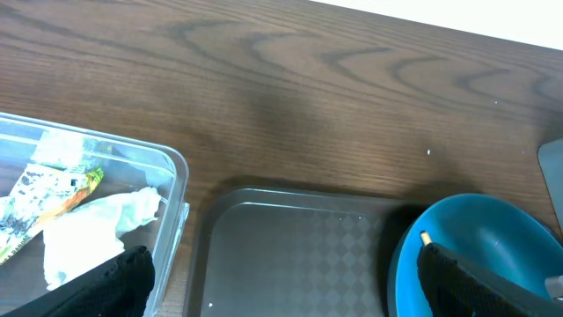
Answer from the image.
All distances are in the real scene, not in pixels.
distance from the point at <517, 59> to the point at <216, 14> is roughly 0.47 meters
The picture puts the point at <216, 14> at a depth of 0.37 meters.
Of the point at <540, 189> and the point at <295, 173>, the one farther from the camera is the point at <540, 189>.
